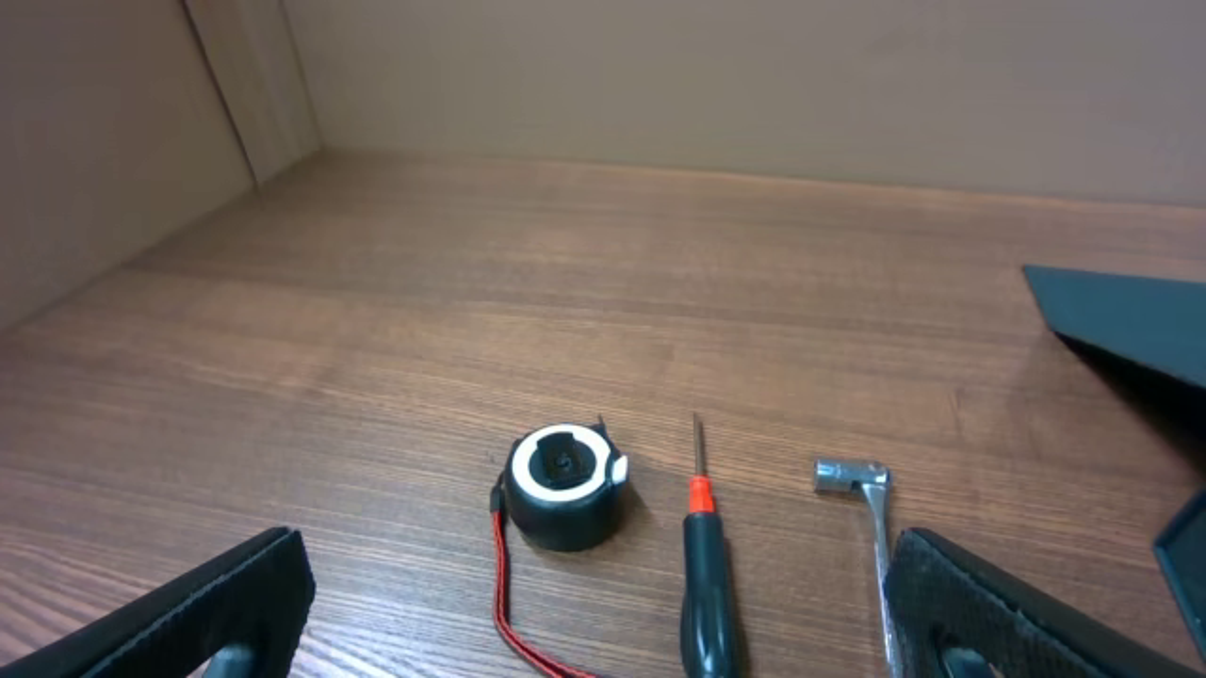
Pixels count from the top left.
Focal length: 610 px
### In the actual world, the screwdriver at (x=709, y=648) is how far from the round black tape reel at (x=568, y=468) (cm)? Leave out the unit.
9.4

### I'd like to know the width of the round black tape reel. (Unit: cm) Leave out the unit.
5.2

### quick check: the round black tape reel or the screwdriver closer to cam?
screwdriver

